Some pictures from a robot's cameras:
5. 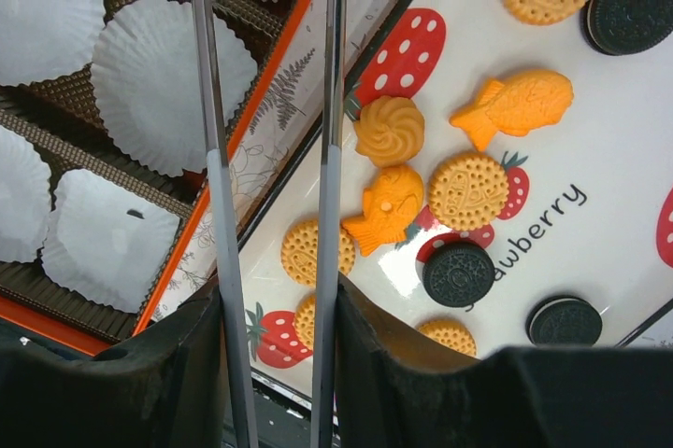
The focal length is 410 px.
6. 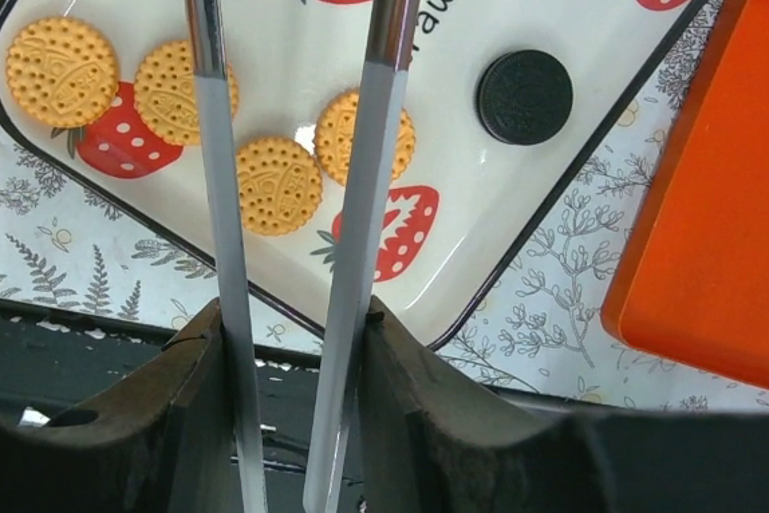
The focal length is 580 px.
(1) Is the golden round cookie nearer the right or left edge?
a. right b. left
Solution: b
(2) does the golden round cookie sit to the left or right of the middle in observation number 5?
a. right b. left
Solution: a
